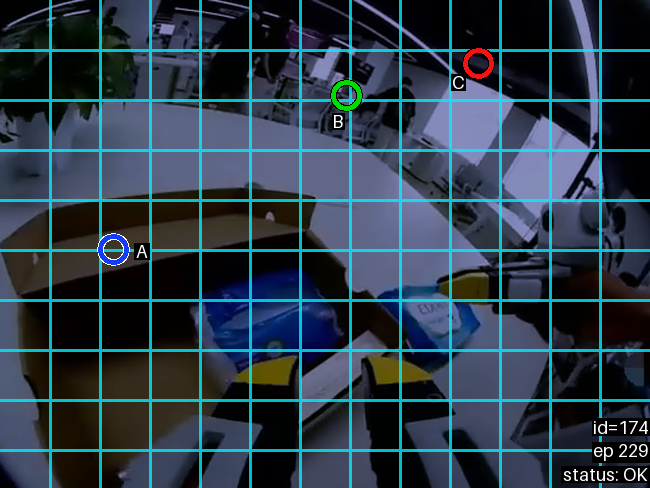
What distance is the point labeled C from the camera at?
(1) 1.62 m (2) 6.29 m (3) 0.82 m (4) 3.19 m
4
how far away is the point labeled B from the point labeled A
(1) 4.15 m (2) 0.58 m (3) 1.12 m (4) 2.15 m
1
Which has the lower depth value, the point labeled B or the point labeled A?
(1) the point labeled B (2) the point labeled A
2
